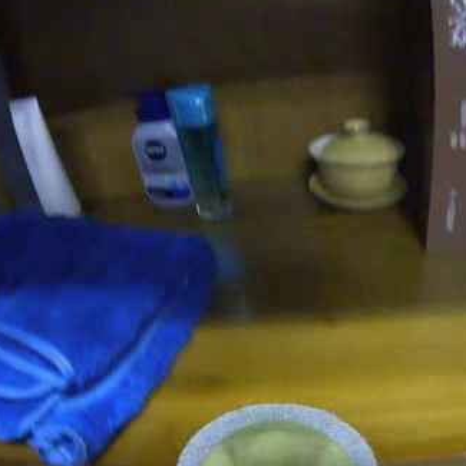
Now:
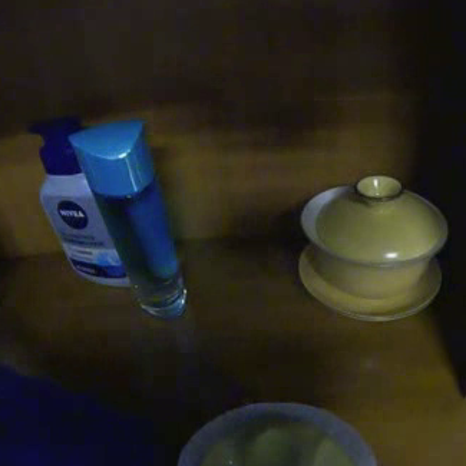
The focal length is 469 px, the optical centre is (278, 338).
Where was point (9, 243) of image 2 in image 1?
[95, 190]
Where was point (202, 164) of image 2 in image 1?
[243, 126]
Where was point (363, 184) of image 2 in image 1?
[347, 124]
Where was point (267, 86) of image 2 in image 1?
[283, 70]
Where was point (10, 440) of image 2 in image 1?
[123, 248]
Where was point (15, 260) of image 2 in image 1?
[99, 201]
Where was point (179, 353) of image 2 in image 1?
[228, 236]
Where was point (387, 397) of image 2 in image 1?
[371, 250]
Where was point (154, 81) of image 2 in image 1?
[209, 67]
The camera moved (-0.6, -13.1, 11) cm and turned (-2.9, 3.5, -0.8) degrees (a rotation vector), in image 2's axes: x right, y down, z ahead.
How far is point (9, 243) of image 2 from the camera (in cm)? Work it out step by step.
Match in image 1: (95, 190)
Lens distortion: too large to triangulate
Estimated depth ≈ 34.2 cm
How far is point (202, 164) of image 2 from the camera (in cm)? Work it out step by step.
Match in image 1: (243, 126)
Lens distortion: too large to triangulate
Estimated depth ≈ 29.2 cm
